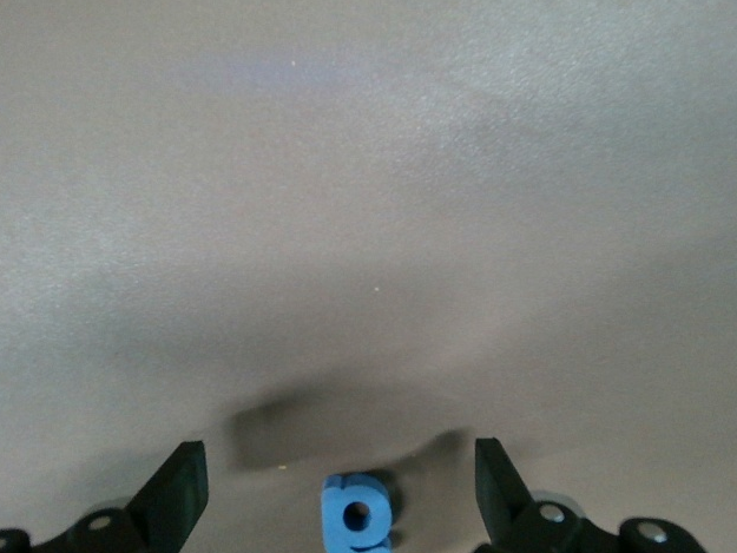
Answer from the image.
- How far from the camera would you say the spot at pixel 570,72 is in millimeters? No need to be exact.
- 144 mm.
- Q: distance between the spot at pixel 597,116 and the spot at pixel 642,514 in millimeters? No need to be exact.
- 143 mm.
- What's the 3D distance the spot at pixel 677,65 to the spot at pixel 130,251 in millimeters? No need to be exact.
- 186 mm.
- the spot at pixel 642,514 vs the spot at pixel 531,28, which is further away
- The spot at pixel 642,514.
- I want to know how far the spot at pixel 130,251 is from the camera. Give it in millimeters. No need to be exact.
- 149 mm.
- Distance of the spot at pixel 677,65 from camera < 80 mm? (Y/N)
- N.
